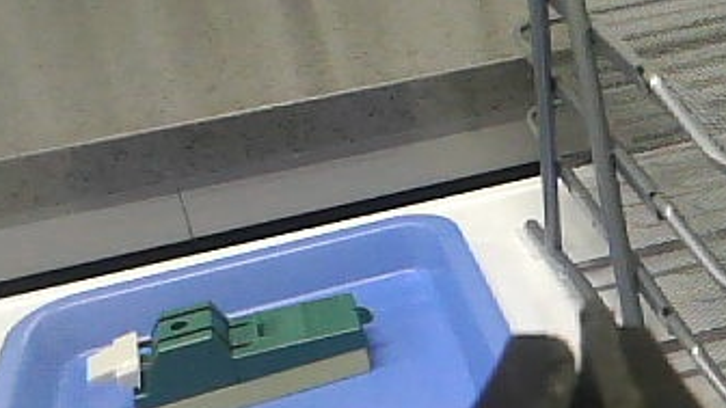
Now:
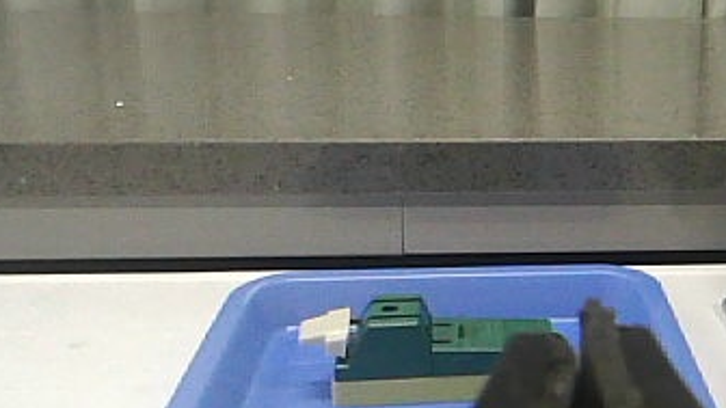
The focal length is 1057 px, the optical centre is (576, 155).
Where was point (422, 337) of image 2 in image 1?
[219, 347]
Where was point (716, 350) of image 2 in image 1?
[522, 280]
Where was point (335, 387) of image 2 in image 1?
out of view
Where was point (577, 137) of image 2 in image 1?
[349, 85]
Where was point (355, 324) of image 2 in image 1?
[145, 347]
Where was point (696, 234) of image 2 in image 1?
[489, 156]
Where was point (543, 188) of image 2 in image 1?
[324, 145]
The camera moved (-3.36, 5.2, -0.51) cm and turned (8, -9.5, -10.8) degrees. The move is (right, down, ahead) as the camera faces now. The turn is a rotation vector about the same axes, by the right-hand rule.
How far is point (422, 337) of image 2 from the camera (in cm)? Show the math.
Match in image 1: (219, 347)
Lens distortion: small
With the camera's turn undone = (219, 347) rotated by (-8, 9.5, 10.8) degrees = (354, 437)
Shift in y = 437 - 337 = 100 px
Pixels from centre = 437 - 155 = 282 px
Depth = (focal length * move down - pixels from centre * move ahead) / shift = (1057 * 5.2 - 282 * (-0.51)) / 100 = (5496.4 - (-143.82)) / 100 = 5640.22 / 100 = 56.4 cm
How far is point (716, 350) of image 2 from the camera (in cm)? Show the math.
Match in image 1: (522, 280)
Lens distortion: small
With the camera's turn undone = (522, 280) rotated by (-8, 9.5, 10.8) degrees = (660, 437)
Shift in y = 437 - 350 = 87 px
Pixels from centre = 437 - 155 = 282 px
Depth = (focal length * move down - pixels from centre * move ahead) / shift = (1057 * 5.2 - 282 * (-0.51)) / 87 = (5496.4 - (-143.82)) / 87 = 5640.22 / 87 = 64.8 cm
